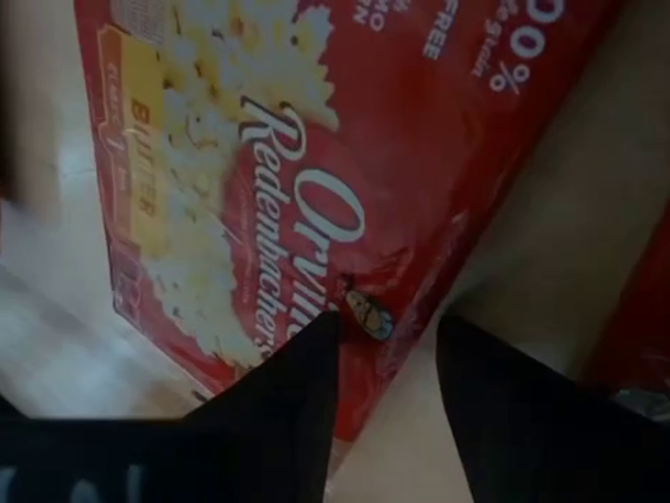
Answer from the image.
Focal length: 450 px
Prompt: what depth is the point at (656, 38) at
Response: ~6.1 cm

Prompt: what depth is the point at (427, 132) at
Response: ~7.9 cm

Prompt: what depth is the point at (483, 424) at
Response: ~7.7 cm

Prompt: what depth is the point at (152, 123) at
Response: ~12.3 cm

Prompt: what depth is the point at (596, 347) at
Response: ~8.6 cm

